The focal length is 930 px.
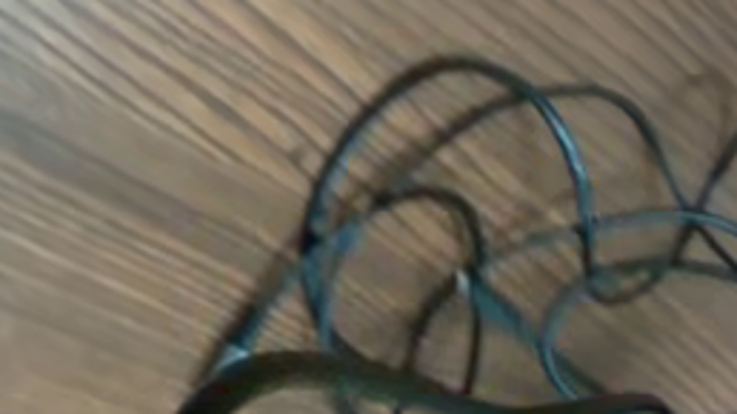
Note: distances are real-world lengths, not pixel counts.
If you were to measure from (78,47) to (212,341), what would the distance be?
12.2cm

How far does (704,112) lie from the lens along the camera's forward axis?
479 mm

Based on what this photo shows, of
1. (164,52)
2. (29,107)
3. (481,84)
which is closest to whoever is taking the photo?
(29,107)

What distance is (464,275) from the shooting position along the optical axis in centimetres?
40.6

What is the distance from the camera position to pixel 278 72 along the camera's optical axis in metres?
0.304

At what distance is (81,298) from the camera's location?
0.931ft

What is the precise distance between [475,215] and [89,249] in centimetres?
17.3

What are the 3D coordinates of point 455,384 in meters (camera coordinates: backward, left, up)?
(-0.429, -0.036, -0.078)

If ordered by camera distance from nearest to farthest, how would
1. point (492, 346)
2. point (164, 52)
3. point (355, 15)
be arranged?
point (164, 52)
point (355, 15)
point (492, 346)

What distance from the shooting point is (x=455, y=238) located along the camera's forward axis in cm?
39.3

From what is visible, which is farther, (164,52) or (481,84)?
(481,84)

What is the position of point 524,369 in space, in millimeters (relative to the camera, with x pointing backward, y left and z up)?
(-459, -69, -75)

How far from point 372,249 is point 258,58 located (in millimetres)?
99

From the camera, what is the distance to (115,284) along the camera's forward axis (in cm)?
29.1

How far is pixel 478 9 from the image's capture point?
355 millimetres

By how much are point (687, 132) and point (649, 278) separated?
76mm

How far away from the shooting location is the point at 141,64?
269 mm

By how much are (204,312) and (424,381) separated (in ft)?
0.422

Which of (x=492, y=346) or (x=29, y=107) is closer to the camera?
(x=29, y=107)

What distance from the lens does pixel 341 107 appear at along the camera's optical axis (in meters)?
0.327

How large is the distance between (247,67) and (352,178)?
68 mm

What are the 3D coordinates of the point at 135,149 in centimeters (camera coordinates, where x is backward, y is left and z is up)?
(-27.8, 7.1, 1.8)
